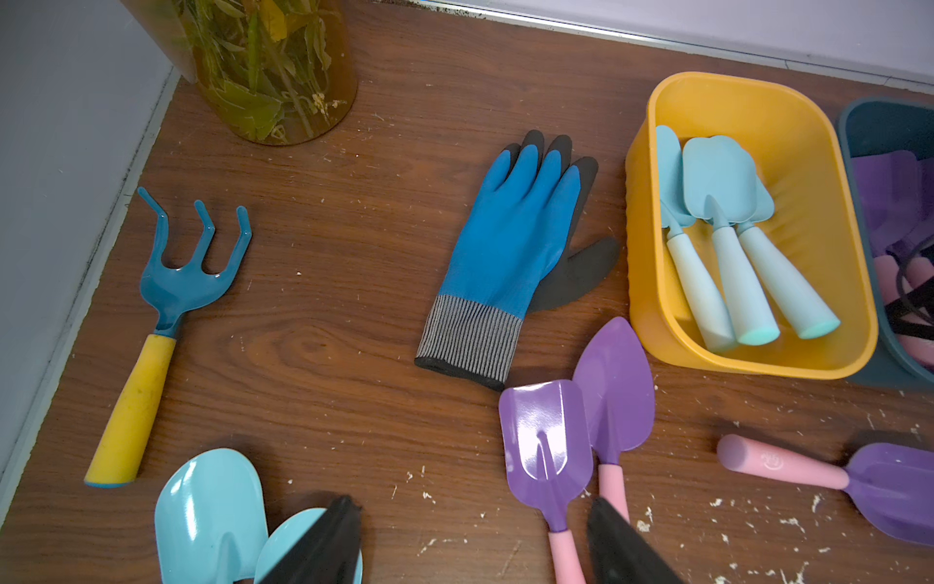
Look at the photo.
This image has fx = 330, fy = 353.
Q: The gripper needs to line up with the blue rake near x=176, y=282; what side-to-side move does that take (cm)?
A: Just about 25.0 cm left.
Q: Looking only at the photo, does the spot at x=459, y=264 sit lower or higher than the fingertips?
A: The spot at x=459, y=264 is higher in the photo.
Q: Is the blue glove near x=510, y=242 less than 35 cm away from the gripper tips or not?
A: Yes
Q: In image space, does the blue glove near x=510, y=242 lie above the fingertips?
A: Yes.
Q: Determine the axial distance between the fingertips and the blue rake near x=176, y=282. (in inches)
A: It's 7.9 in.
